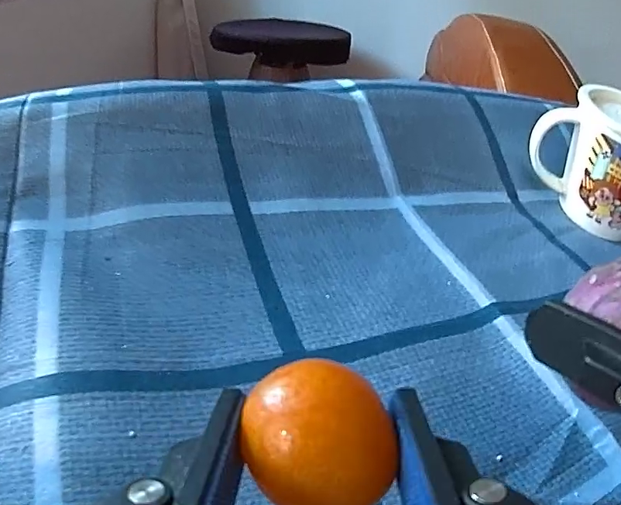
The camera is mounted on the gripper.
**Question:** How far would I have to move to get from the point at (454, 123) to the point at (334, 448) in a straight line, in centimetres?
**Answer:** About 30.5 centimetres, straight-line.

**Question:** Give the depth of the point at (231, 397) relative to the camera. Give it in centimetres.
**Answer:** 10.9 centimetres or so.

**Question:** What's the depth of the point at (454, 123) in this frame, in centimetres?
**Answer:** Its depth is about 34.3 centimetres.

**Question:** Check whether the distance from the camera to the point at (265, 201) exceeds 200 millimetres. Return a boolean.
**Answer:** True

